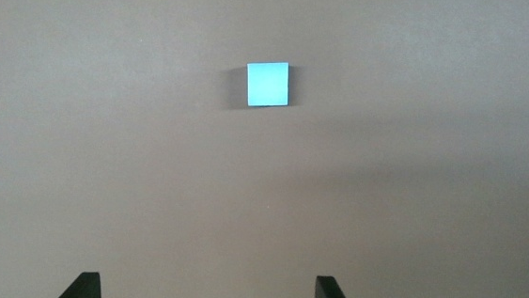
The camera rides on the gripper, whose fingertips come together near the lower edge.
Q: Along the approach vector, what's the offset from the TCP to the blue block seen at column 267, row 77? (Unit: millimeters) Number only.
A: 380
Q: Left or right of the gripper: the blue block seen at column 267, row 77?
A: right
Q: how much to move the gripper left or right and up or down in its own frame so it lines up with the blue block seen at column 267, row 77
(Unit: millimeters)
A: 62 to the right / 148 up
